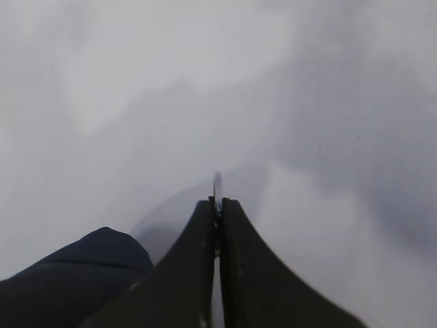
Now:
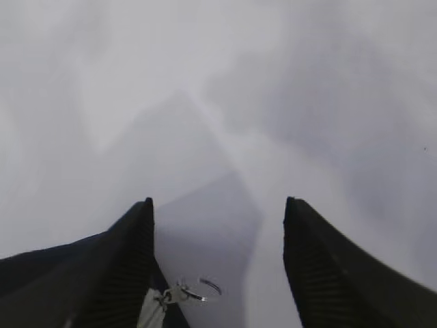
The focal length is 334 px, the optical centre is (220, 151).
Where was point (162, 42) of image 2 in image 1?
[156, 30]
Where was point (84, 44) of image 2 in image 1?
[77, 41]
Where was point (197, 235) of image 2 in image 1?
hidden
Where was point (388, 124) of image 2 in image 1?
[406, 93]
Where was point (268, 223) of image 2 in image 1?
[276, 213]
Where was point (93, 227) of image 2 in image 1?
[91, 228]
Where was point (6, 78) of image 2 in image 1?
[3, 83]
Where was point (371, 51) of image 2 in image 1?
[382, 15]
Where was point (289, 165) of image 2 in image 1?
[296, 146]
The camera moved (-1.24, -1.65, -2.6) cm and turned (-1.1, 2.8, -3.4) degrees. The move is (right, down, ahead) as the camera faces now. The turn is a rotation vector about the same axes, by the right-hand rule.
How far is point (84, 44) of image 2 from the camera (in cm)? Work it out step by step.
In image 1: (77, 41)
Lens distortion: small
Corrected for the turn = (77, 41) rotated by (1.1, -2.8, 3.4) degrees = (63, 22)
Shift in y = 22 - 44 = -22 px
Pixels from centre = 22 - 151 = -129 px
Depth = (focal length * move down - pixels from centre * move ahead) / shift = (334 * (-1.65) - (-129) * (-2.6)) / (-22) = (-551.1 - 335.4) / (-22) = -886.5 / (-22) = 40.3 cm
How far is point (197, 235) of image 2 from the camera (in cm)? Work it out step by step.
In image 1: hidden, so can't triangulate
Depth ~ 28.5 cm
